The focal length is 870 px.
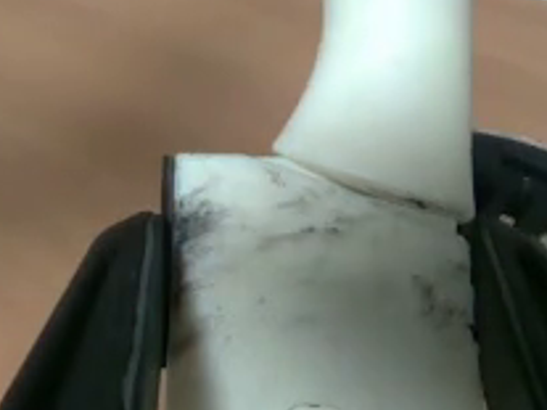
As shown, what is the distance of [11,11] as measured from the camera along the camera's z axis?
744 mm

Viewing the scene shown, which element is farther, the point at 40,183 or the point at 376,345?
the point at 40,183

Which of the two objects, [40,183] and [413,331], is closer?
[413,331]

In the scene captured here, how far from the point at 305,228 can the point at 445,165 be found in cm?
2.2

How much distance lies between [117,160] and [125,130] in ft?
0.101

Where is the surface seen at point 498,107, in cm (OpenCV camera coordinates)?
(15.1, -6.6, 59.4)

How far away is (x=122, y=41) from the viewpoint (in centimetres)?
69.9

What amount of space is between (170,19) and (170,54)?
0.174 feet

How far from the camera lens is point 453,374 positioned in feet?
0.382

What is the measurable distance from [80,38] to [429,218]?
0.627 meters

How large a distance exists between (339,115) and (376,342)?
0.033m

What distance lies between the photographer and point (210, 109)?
622mm

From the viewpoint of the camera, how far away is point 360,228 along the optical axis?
0.120m

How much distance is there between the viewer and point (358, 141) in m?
0.123

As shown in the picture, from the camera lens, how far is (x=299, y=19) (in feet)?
2.302

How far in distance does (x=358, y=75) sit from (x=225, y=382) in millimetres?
47

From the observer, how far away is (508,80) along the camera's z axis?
2.019 feet

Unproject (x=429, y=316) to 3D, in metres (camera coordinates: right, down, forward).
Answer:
(0.021, 0.015, 0.118)

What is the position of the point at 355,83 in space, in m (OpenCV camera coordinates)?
(0.012, -0.017, 0.126)

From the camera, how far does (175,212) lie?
123 mm
